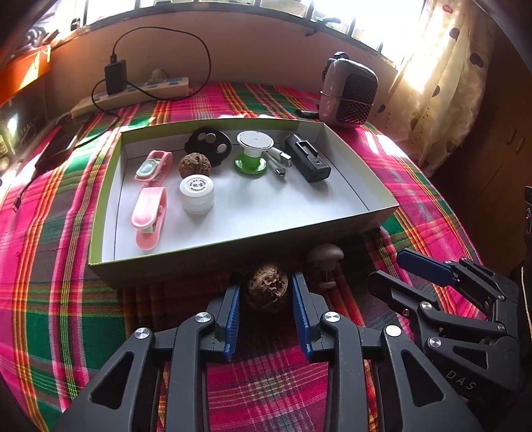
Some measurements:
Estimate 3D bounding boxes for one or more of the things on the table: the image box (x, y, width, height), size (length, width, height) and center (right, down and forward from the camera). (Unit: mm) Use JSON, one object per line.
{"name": "grey mushroom-shaped knob", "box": [307, 244, 37, 45], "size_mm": [27, 20, 24], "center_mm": [41, 35, 133]}

